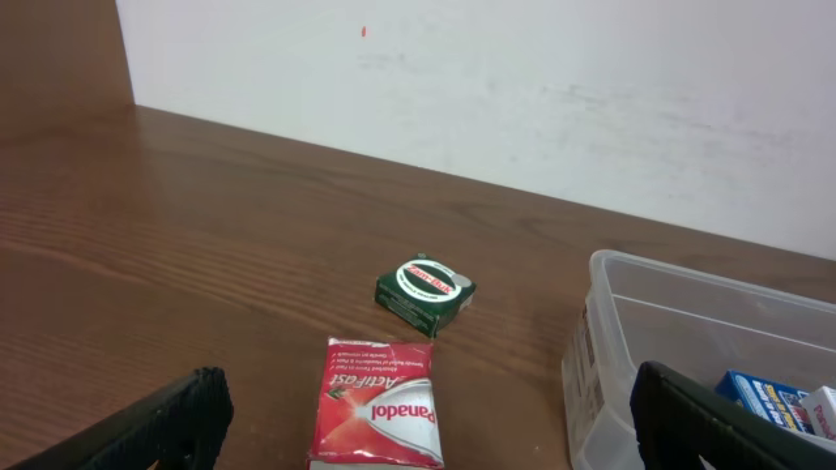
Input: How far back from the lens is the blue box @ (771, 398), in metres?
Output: ~0.30 m
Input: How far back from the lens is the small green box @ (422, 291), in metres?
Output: ~0.34 m
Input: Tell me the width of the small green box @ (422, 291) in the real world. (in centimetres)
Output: ~6 cm
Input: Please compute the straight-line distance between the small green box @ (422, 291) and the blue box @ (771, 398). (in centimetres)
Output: ~26 cm
